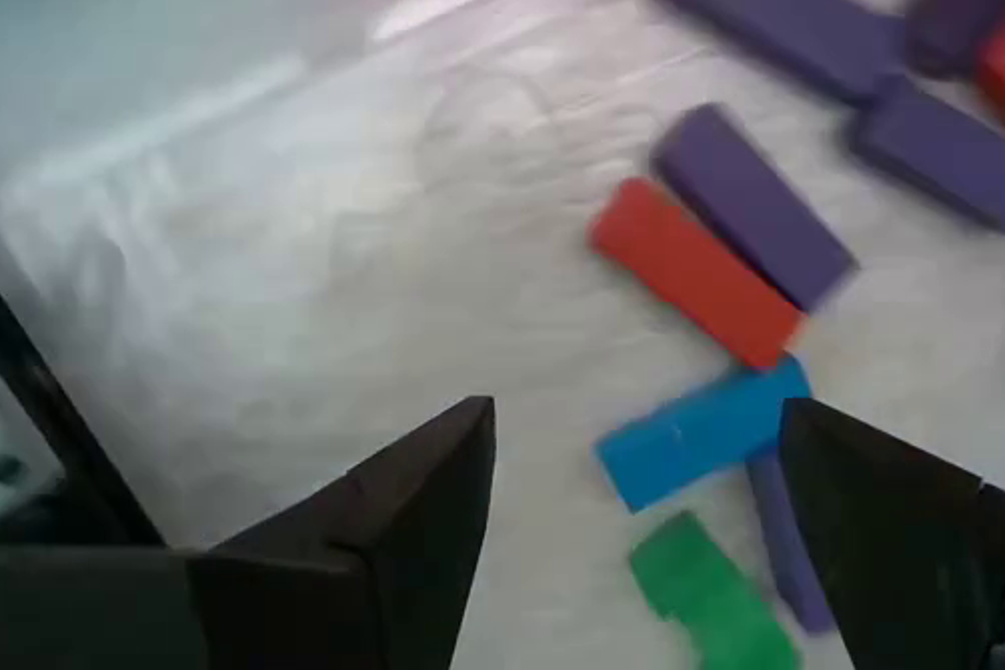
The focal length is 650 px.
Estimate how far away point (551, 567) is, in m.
0.24
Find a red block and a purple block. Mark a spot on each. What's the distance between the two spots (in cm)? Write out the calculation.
Red block: pixel (691, 269), depth ≈ 20.8 cm
Purple block: pixel (753, 205), depth ≈ 20.7 cm
Offset in the image plane ≈ 2.8 cm
Depth offset = 20.8 - 20.7 = 0.1 cm
Straight-line distance = √(offset in the image plane² + depth offset²) = √(2.8² + 0.1²) = 2.8 cm
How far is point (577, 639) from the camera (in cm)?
24.9
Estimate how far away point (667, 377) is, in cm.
23.2
